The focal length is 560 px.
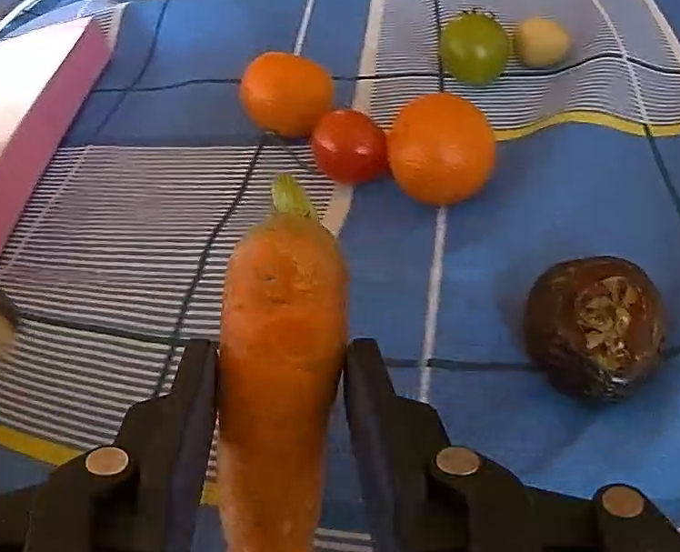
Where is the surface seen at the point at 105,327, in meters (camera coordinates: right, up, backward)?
(-0.081, -0.020, -0.182)

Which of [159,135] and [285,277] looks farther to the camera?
[159,135]

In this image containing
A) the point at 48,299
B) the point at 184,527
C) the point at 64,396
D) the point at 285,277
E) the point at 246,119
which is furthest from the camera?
the point at 246,119

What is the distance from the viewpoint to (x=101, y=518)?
0.225ft

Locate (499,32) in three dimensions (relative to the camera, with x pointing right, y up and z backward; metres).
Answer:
(0.074, 0.106, -0.227)

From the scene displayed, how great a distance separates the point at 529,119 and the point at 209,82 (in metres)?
0.163

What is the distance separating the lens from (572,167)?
19.8 cm

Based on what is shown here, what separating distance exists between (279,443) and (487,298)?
0.281ft

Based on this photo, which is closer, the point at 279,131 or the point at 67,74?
the point at 279,131

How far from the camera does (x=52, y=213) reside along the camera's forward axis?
0.748 ft

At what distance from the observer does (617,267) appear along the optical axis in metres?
0.144

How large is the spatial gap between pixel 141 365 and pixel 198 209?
0.237ft

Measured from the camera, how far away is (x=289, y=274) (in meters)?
0.120

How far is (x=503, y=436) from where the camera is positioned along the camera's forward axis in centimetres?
14.1

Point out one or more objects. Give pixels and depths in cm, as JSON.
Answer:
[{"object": "carrot", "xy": [279, 388], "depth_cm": 11.2}, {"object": "dark brown round fruit", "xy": [596, 329], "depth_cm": 13.3}, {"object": "small pale fruit", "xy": [543, 41], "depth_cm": 23.3}, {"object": "green tomato", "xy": [474, 48], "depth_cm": 22.9}, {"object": "red tomato", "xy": [348, 145], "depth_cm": 20.1}]

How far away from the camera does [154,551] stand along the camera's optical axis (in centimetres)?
6.6

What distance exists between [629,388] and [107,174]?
0.227 metres

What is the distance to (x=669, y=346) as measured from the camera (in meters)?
0.143
